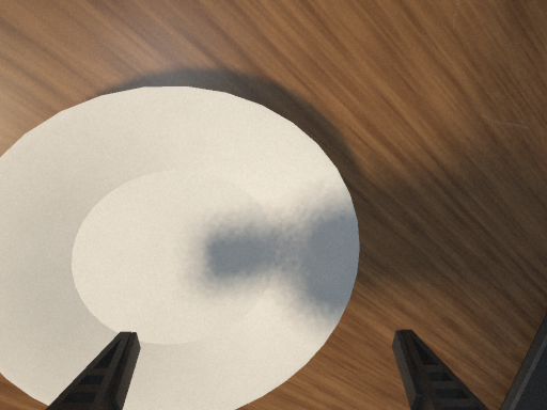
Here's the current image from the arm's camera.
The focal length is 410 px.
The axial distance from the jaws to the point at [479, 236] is 8.2 cm.
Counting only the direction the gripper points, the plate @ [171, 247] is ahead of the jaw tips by 4.6 cm.
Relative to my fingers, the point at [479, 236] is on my right.
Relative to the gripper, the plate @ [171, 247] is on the left.
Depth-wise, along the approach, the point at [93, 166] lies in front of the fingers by 4.1 cm.
